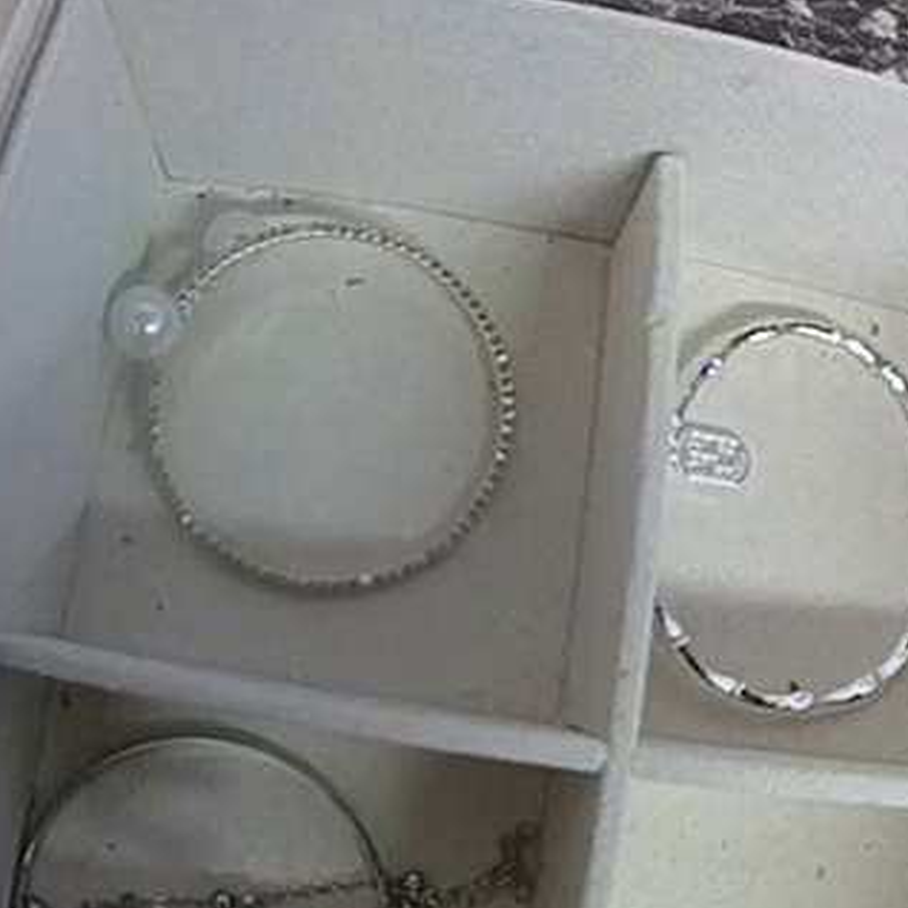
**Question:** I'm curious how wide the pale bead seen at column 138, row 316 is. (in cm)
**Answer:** 1.1

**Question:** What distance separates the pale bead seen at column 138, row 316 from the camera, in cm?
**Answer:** 14.5

